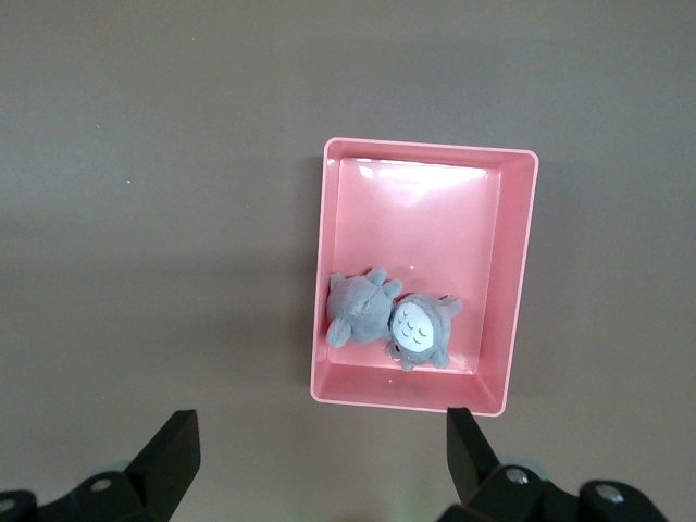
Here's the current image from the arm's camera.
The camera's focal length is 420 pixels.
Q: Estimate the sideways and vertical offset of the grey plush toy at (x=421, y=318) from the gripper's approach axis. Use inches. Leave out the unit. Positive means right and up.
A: +4, -2
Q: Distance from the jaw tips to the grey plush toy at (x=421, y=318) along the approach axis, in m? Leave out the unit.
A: 0.37
